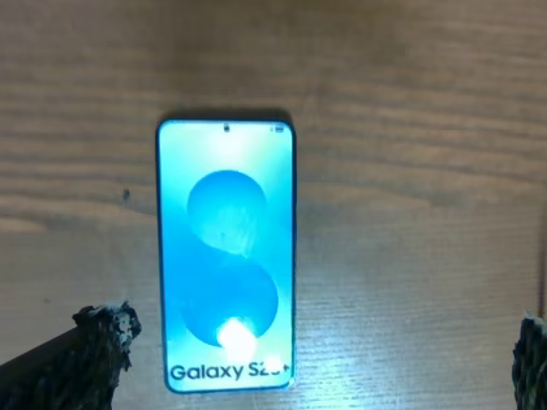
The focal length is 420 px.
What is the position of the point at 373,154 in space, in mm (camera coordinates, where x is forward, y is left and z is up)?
(248, -60, 30)

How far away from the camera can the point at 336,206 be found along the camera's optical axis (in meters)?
0.25

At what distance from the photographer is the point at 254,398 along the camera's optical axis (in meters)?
0.27

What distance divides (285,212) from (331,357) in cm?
9.9

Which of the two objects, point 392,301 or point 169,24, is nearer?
point 169,24

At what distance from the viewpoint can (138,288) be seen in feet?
0.84

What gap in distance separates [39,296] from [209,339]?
98mm

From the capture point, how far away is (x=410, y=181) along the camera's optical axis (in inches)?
9.89

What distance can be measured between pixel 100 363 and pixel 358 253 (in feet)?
0.60

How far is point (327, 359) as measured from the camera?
265 mm

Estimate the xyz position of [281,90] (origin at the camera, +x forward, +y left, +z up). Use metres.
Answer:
(0.243, -0.005, 0.066)

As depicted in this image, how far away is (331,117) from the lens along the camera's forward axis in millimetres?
245

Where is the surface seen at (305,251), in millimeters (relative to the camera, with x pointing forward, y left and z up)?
(256, -20, -28)

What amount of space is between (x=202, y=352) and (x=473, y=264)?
0.575 ft

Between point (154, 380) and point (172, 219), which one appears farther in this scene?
point (154, 380)

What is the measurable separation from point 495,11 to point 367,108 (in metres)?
0.10

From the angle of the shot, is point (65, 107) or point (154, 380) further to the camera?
point (154, 380)

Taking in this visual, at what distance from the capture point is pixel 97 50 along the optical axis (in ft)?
0.78

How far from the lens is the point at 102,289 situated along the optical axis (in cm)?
25.5

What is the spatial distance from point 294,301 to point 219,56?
146 mm

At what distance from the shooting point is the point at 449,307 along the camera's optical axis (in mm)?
263
